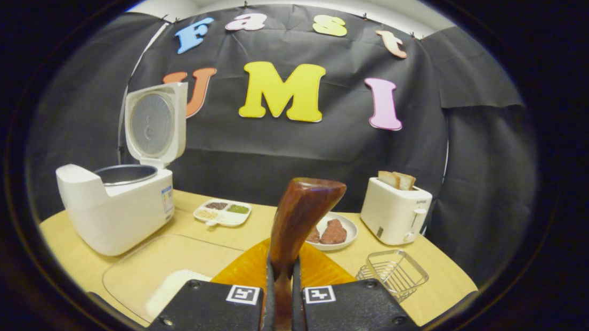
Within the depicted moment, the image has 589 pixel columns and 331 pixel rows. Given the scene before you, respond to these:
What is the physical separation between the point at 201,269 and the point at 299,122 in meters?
0.65

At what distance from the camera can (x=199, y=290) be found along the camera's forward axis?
0.160 ft

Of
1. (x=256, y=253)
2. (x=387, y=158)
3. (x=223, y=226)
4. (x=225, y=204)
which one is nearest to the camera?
(x=256, y=253)

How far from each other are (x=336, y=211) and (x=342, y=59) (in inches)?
32.25

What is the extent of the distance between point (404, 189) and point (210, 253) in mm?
523

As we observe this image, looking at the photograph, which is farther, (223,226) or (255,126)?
(255,126)

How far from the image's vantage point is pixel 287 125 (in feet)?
2.24

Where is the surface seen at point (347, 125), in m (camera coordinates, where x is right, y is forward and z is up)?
(0.231, 0.697, 0.194)

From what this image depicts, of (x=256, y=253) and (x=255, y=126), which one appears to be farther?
(x=255, y=126)

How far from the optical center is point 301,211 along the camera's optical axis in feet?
0.27

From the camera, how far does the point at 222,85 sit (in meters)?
0.64

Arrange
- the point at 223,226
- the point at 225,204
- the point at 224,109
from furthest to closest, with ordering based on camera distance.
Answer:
the point at 224,109
the point at 225,204
the point at 223,226

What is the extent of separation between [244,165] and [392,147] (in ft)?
2.25

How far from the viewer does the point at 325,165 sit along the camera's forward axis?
0.71 m

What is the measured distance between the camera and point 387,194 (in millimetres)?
397

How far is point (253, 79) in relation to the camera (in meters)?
0.64

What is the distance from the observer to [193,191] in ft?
2.24

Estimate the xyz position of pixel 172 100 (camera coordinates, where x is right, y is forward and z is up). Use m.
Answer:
(-0.275, 0.295, 0.176)

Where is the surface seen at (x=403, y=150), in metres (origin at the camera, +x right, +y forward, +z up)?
(0.546, 0.731, 0.089)

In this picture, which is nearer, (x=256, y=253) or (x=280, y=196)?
(x=256, y=253)

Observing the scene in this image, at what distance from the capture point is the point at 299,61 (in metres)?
0.65

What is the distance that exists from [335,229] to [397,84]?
33.04 inches

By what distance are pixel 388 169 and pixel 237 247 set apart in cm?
73.9
